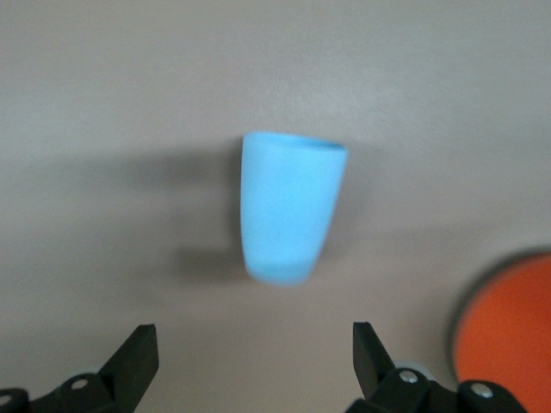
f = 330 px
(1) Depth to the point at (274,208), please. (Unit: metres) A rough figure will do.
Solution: 0.24
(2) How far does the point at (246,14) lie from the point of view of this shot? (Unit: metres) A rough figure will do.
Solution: 0.25
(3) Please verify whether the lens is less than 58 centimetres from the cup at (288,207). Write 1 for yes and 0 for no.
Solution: 1
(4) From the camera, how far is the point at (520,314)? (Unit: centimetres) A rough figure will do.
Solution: 26
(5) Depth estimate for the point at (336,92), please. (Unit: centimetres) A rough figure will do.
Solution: 27
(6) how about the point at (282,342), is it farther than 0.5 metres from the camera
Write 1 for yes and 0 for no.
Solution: 0
